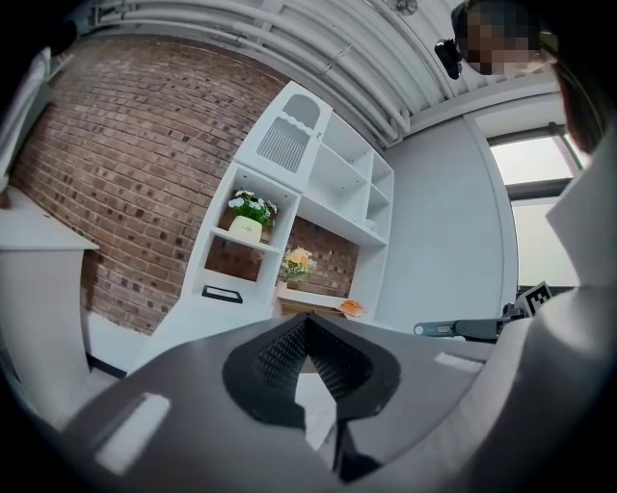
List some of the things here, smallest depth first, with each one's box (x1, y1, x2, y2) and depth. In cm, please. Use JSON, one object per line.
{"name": "white desk", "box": [129, 296, 273, 373], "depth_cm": 29.4}
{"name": "white flower pot", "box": [228, 216, 262, 244], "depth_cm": 50.6}
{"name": "white shelf cabinet", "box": [181, 162, 300, 304], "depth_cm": 51.1}
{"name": "white shelf cabinet", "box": [234, 82, 332, 192], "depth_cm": 53.7}
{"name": "orange flower bouquet", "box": [282, 247, 316, 282], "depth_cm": 59.8}
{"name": "white flower pot", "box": [275, 280, 287, 297], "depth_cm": 66.7}
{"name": "white desk", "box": [276, 288, 396, 330], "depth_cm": 67.0}
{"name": "orange object", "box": [338, 300, 365, 317], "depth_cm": 85.9}
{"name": "white shelf cabinet", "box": [298, 113, 393, 246], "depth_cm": 95.3}

